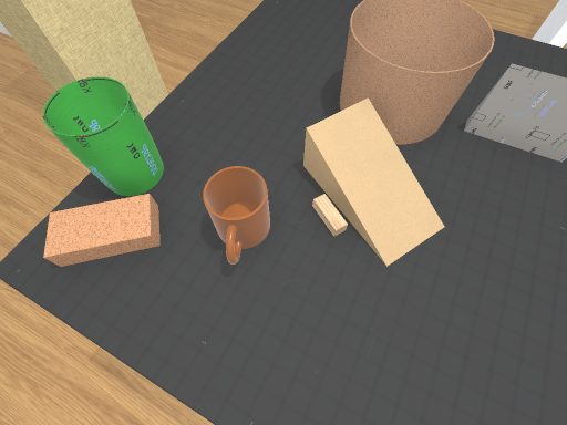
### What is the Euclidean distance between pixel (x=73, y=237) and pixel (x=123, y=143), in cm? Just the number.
13.8

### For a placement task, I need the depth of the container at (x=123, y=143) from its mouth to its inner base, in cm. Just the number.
13.4

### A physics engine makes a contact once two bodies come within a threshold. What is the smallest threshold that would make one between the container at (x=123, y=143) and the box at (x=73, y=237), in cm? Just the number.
2.4

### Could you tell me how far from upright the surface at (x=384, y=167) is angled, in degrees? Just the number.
67

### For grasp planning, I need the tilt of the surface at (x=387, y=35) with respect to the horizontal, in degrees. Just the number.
88

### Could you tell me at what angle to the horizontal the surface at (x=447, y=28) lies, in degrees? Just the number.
88

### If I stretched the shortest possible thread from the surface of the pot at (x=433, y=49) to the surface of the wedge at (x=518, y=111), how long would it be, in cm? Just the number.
3.2

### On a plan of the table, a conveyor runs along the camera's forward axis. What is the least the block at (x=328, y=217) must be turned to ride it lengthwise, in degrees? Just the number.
29

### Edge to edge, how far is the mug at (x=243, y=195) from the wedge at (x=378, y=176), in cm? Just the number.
9.2

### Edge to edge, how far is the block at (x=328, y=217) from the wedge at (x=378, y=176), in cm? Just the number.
1.1

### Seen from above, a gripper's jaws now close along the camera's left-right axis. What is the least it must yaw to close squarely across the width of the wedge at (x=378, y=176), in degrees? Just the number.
32

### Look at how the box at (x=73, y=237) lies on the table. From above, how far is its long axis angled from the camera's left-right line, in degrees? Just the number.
13

